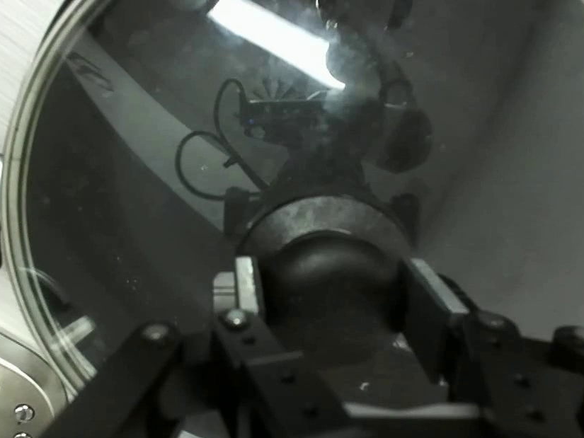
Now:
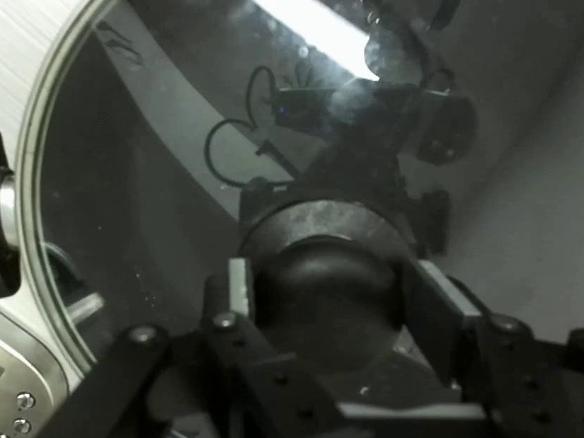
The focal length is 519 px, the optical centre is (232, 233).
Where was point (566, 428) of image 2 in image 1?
on the gripper
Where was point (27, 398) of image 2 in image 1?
[25, 410]
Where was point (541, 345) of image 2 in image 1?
on the gripper
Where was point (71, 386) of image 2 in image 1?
[70, 395]
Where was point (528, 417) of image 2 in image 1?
on the gripper
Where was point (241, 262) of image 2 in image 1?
moved
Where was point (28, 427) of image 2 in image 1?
out of view
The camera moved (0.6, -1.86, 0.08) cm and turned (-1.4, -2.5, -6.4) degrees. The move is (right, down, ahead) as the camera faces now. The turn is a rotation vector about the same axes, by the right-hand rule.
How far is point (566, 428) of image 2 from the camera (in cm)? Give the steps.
Match in image 1: it moves with the camera, so can't triangulate
Depth ≈ 8.5 cm
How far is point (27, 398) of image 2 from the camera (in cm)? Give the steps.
Match in image 1: (25, 410)
Lens distortion: small
With the camera's turn undone = (25, 410) rotated by (1.4, 2.5, 6.4) degrees = (35, 371)
Disparity in y = 371 − 398 = -27 px
Pixels from centre = 371 − 233 = 138 px
Depth = (focal length × move down − pixels from centre × move ahead) / disparity = (519 × (-1.86) − 138 × 0.08) / (-27) = (-965.34 − 11.04) / (-27) = -976.38 / (-27) = 36.2 cm
